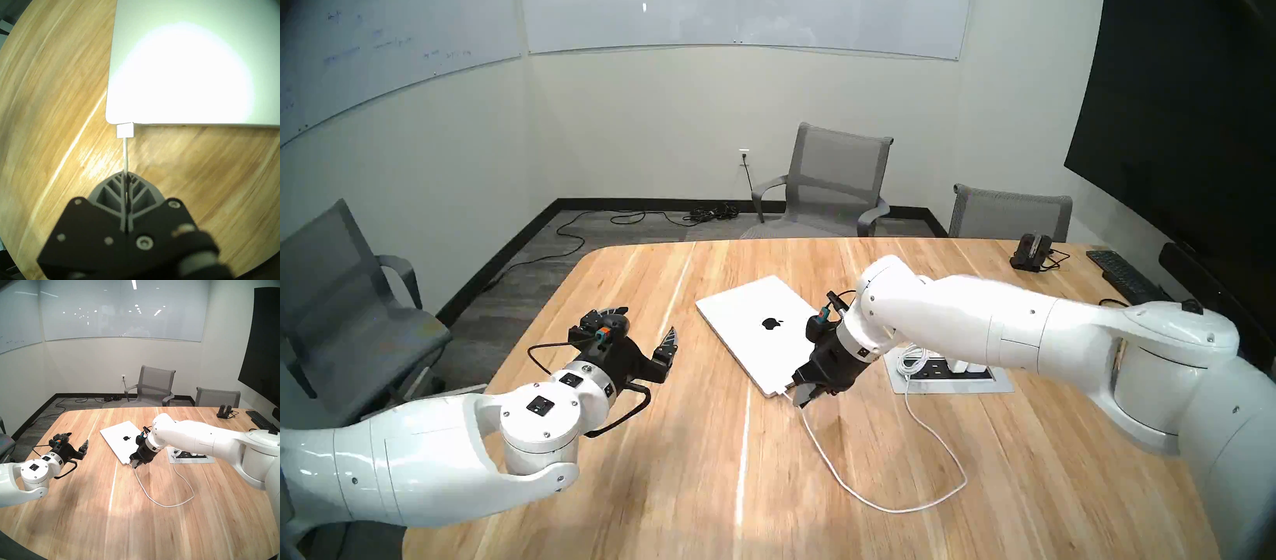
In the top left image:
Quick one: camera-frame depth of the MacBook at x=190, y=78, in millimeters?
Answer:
About 112 mm from the camera.
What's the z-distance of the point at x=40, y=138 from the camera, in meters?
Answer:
It's roughly 0.188 m from the lens.
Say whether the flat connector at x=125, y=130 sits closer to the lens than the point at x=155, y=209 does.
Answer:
no
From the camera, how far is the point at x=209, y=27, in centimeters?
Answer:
Around 10.8 cm.
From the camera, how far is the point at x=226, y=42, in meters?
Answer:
It's 0.103 m away.
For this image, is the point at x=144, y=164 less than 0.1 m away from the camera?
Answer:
no
